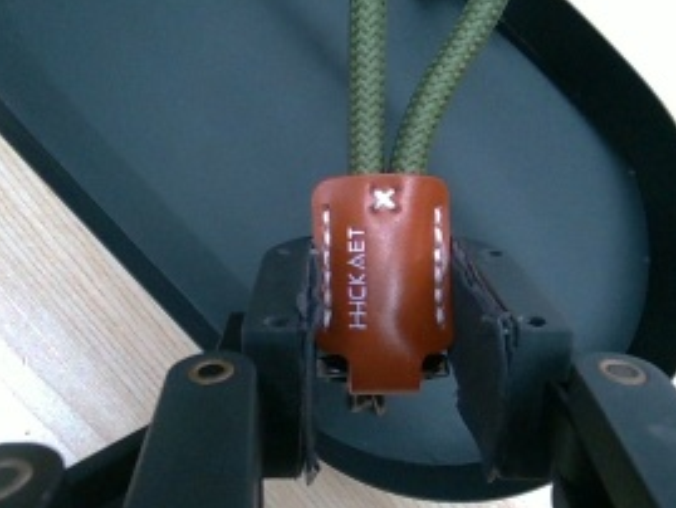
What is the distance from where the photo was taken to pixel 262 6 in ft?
0.651

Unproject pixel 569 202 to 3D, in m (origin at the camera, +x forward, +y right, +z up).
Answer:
(0.192, 0.081, 0.018)

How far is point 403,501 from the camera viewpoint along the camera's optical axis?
0.182 metres

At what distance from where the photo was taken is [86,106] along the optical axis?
0.638ft

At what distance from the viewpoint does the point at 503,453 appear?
0.258 feet

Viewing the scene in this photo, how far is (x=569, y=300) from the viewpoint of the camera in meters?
0.188

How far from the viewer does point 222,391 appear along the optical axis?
6.6 cm

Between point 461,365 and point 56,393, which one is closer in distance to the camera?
point 461,365

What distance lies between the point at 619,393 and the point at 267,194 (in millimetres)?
145

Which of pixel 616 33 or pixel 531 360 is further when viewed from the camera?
pixel 616 33

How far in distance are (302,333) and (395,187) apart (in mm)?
32

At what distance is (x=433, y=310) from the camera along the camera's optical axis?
0.095 metres

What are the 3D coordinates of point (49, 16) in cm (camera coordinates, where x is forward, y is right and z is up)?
(19.8, -10.6, 8.7)

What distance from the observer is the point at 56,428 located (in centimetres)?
18.4

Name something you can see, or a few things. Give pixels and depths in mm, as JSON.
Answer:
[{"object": "tray", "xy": [606, 139], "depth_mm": 191}]

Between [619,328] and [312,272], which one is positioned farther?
[619,328]

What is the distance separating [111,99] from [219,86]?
1.54 inches

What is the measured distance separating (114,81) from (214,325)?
0.095 m
